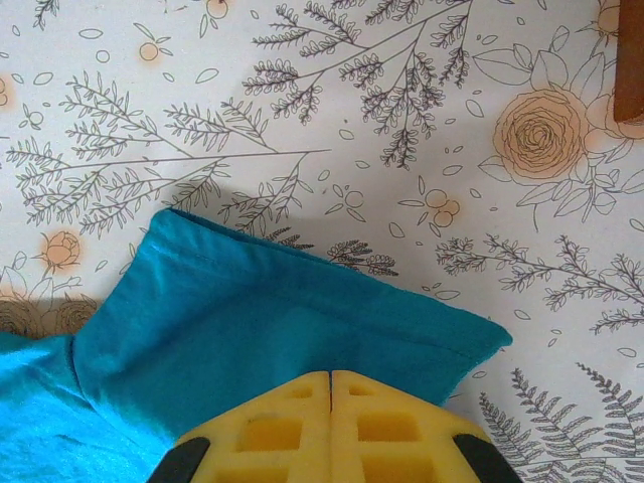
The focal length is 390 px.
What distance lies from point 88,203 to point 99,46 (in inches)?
2.90

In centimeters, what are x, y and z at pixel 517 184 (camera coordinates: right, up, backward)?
(8.6, 2.5, -17.4)

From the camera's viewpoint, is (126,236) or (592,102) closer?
(592,102)

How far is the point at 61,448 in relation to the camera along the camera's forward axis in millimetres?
198

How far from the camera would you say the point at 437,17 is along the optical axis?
166mm

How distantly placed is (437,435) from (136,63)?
0.19m

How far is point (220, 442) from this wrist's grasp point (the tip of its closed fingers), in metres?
0.04

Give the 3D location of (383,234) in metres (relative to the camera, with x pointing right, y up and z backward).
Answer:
(0.027, 0.003, -0.182)

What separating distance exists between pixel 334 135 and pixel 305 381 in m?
0.12

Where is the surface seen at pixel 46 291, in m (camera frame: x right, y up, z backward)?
(-0.144, -0.026, -0.202)

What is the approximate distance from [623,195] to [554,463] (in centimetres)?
13.3

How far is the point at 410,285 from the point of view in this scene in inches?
7.28

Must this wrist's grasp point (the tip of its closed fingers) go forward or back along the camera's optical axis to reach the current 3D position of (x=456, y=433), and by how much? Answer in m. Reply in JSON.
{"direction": "back", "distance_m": 0.031}

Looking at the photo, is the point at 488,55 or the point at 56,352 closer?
the point at 488,55

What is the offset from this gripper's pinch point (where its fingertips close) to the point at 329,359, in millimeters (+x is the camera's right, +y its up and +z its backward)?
(1, -12, -64)

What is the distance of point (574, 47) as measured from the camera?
0.536ft

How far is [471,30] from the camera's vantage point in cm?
16.6

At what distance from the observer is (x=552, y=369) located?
0.18m

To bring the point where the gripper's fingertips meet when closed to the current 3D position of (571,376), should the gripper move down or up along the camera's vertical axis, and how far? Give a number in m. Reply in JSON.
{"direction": "down", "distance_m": 0.029}

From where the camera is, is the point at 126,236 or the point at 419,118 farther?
the point at 126,236

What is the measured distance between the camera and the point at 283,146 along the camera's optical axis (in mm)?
180

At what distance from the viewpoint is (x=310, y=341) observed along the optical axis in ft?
0.53

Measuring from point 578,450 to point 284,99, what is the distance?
220mm

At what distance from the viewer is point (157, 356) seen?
0.583ft

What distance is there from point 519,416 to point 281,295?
0.430ft
